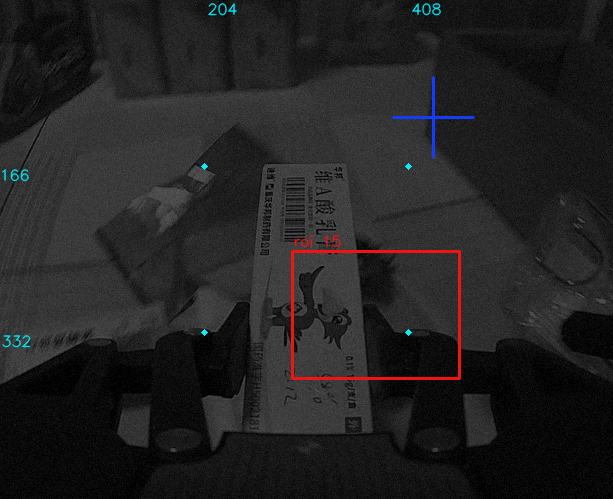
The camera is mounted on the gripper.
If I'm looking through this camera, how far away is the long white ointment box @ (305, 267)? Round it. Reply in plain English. Around 15 cm.
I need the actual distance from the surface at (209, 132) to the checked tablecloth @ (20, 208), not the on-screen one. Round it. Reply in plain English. ~22 cm
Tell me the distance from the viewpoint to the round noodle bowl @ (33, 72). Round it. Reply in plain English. Roughly 45 cm from the viewpoint.
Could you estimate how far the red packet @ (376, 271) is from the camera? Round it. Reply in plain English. 30 cm, roughly.
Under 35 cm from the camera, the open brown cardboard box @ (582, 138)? Yep.
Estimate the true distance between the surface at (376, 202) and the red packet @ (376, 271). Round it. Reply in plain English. Looks like 11 cm.
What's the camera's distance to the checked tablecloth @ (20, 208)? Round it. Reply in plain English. About 37 cm.
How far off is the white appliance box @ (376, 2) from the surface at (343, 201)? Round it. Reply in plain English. About 48 cm, straight-line.
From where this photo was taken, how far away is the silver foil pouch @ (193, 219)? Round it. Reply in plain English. The depth is 30 cm.
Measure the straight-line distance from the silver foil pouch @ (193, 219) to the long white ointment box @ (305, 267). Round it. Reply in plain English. Roughly 17 cm in a straight line.
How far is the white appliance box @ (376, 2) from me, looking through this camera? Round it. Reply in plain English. It's roughly 53 cm from the lens.
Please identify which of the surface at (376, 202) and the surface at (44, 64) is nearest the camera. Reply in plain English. Pretty sure it's the surface at (376, 202).
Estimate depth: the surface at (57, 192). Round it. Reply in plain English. Looks like 39 cm.
